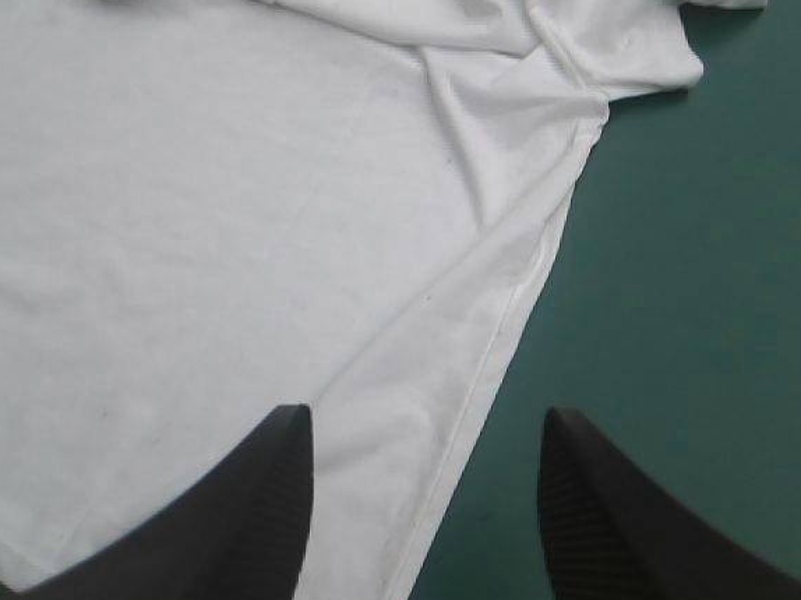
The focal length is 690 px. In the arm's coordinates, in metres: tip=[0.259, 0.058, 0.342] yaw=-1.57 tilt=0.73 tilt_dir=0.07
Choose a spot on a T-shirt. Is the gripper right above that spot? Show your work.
T-shirt: at (184, 223)
Spot straight below the gripper: (444, 510)
Error right in the picture: about -0.162 m
Error up in the picture: about 0.167 m
Picture right, in the arm's axes = (cos(yaw), sin(yaw)) = (cos(-1.57), sin(-1.57)) = (0.001, -1.000)
Picture up, in the arm's axes = (-sin(yaw), cos(yaw)) = (1.000, 0.001)
Move = error right * picture right + error up * picture up = -0.162 * (0.001, -1.000) + 0.167 * (1.000, 0.001) = (0.167, 0.162) m
Target = tip + move = (0.259, 0.058) + (0.167, 0.162) = (0.426, 0.220) m
Length of the move = sqrt(0.167^2 + 0.162^2) = 0.233 m
Lined up (within 0.02 m)? 0.233 >= 0.02, so no
